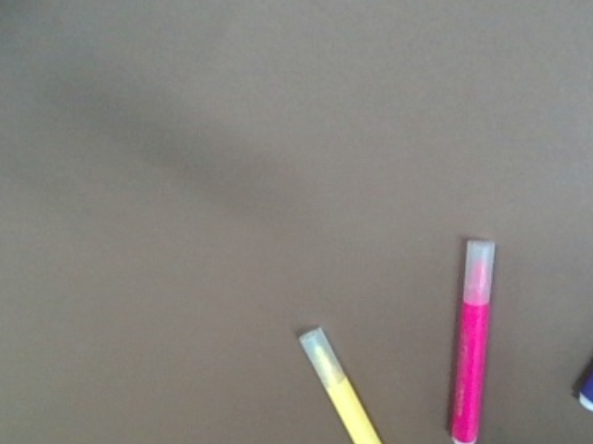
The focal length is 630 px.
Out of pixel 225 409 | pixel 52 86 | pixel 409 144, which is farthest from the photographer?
pixel 225 409

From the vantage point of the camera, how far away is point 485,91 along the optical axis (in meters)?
0.331

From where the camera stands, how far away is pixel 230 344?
0.397 metres

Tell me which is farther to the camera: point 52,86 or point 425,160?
point 52,86

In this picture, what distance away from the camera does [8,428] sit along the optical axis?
446 mm

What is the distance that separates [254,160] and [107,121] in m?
0.089

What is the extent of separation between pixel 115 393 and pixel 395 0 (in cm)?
30.1

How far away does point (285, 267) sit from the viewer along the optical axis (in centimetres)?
37.7

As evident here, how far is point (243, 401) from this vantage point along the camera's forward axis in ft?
1.329

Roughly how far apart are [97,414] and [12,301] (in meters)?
0.093

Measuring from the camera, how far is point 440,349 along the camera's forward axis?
37.1 centimetres

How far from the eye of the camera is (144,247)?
15.43 inches

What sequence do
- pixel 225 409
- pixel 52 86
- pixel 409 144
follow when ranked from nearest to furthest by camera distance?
pixel 409 144 → pixel 52 86 → pixel 225 409

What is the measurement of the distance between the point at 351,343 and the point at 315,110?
0.463 ft

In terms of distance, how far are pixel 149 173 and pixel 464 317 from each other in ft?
0.666

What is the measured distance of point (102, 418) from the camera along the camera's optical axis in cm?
42.9

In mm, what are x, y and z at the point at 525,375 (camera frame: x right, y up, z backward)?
(139, -93, -364)

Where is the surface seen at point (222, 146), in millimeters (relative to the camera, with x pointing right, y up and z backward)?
(-42, 43, -367)

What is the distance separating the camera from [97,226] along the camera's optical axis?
394 millimetres

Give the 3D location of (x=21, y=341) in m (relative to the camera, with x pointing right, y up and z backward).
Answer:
(-0.181, -0.080, -0.425)

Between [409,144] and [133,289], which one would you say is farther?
[133,289]

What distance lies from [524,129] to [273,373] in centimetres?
21.1
